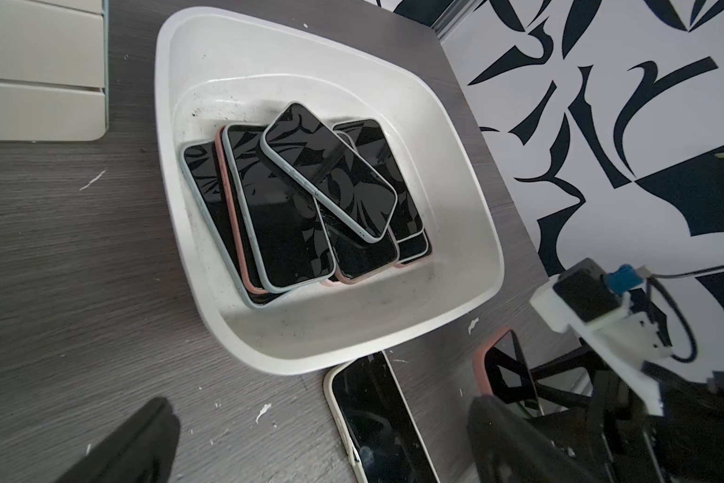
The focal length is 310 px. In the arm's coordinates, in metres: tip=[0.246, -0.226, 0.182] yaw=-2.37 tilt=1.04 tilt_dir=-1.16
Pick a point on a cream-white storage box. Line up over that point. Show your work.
Cream-white storage box: pixel (167, 114)
Going straight down, the gripper lands at: (194, 413)
Offset right in the image ~ -0.062 m
Offset up in the image ~ 0.162 m
Image right, in the arm's axes = (cos(yaw), sin(yaw)) = (cos(-2.37), sin(-2.37)) = (-0.717, -0.697)
Image up, in the arm's axes = (-sin(yaw), cos(yaw)) = (0.697, -0.717)
Move = offset right * image right + offset up * image up = -0.062 * (-0.717, -0.697) + 0.162 * (0.697, -0.717) = (0.157, -0.073) m
Goal = tip + move = (0.246, -0.226) + (0.157, -0.073) = (0.403, -0.299) m
Length of the move = sqrt(0.157**2 + (-0.073)**2) = 0.173 m
Lined up to begin with (within 0.02 m)? 0.173 >= 0.02, so no
